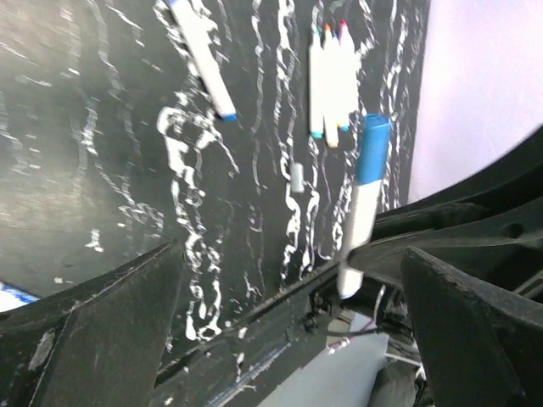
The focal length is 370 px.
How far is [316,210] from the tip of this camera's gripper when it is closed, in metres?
0.311

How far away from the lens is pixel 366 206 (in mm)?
171

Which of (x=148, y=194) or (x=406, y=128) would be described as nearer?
(x=148, y=194)

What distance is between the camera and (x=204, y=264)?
0.328 meters

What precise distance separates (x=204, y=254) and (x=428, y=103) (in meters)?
0.553

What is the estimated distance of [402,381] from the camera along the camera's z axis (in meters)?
0.795

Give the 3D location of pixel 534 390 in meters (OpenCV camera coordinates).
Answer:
(0.048, 0.034, 0.063)

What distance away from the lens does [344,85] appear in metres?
0.428

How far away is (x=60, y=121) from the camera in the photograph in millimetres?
219

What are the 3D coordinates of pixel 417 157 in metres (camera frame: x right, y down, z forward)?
(0.296, -0.093, 0.722)

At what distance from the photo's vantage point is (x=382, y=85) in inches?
20.76

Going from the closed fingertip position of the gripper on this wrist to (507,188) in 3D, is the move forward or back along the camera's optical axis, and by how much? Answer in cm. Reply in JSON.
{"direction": "forward", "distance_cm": 2.7}

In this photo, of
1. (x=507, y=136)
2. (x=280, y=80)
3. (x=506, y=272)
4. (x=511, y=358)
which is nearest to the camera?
(x=511, y=358)

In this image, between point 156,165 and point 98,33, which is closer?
point 98,33

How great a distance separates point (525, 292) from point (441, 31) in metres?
0.610

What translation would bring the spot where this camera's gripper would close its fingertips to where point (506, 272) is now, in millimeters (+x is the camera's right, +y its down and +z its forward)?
(113, 15, 29)

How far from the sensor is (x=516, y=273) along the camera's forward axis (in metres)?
0.174

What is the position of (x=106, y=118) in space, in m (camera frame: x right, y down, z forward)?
(-0.104, -0.054, 0.238)

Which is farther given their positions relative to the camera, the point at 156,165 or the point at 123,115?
the point at 156,165

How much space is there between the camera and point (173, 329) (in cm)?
31.6

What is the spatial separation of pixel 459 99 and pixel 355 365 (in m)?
0.529

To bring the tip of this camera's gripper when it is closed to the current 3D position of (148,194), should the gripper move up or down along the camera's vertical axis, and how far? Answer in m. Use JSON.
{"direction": "up", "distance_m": 0.027}

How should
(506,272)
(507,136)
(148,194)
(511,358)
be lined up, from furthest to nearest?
(507,136) → (148,194) → (506,272) → (511,358)

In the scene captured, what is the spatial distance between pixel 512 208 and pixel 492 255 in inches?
1.05

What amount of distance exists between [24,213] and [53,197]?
17mm

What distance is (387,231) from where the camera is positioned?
19.6cm

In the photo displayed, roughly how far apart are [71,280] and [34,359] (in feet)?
0.637
